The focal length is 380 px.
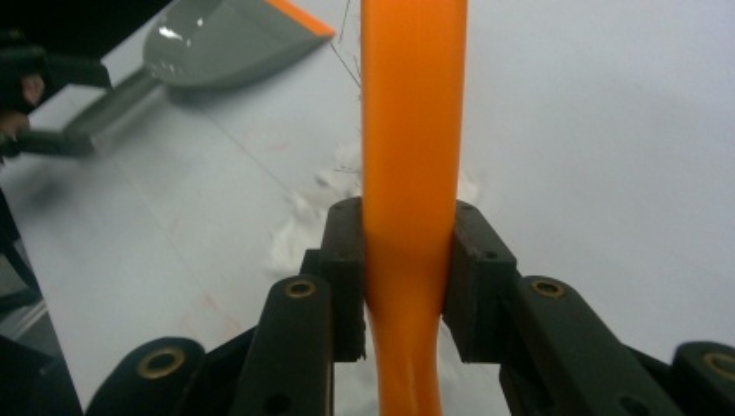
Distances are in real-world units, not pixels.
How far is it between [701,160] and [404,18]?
0.22 metres

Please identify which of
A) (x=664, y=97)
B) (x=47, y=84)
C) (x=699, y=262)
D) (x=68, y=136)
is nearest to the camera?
(x=699, y=262)

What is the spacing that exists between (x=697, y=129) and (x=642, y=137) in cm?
2.8

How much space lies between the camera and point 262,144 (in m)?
0.31

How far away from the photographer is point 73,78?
299mm

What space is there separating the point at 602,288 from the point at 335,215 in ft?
0.54

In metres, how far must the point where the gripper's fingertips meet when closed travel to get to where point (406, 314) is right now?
0.03

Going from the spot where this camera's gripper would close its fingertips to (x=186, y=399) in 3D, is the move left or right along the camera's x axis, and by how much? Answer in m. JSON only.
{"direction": "left", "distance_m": 0.033}

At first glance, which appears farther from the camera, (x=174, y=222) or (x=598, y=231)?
(x=174, y=222)

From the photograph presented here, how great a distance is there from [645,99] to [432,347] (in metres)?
0.23

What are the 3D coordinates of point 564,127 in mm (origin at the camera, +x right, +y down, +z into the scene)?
(125, -51, 238)

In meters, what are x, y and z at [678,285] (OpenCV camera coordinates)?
(0.153, 0.038, 0.183)

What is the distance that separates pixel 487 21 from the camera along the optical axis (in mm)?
295

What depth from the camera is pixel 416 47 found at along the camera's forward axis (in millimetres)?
77

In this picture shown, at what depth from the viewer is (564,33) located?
26.9 centimetres

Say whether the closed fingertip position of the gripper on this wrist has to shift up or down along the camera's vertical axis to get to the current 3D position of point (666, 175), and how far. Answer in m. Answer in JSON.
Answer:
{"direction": "up", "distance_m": 0.024}

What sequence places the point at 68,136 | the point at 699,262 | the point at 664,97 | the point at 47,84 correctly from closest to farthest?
the point at 699,262, the point at 664,97, the point at 68,136, the point at 47,84

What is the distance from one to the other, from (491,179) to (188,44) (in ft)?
1.17

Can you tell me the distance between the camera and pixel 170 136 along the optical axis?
0.35m

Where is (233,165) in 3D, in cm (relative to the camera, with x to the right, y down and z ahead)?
(-10.9, -3.4, 30.8)

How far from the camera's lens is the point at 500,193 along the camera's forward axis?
230mm

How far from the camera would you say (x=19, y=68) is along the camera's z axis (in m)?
0.28

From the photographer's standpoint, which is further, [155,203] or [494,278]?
[155,203]

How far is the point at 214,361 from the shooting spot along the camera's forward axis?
0.06m

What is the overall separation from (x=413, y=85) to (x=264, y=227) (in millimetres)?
214

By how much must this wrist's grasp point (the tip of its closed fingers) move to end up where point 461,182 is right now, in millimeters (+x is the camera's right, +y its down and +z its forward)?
(52, -22, 128)

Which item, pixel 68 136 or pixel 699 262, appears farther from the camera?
pixel 68 136
